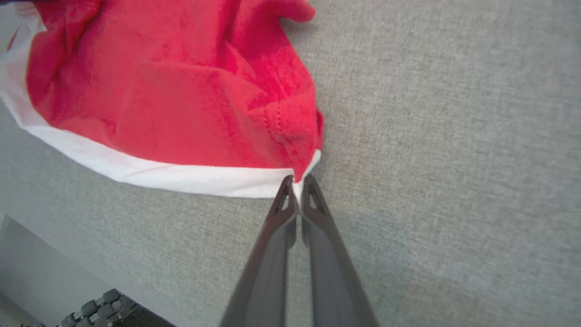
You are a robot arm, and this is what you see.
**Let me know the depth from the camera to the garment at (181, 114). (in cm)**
12 centimetres

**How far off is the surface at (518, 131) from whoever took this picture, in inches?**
4 inches

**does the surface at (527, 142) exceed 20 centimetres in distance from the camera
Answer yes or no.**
No

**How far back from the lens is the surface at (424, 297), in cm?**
10 centimetres

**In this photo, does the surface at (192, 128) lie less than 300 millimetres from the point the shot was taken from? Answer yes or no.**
Yes

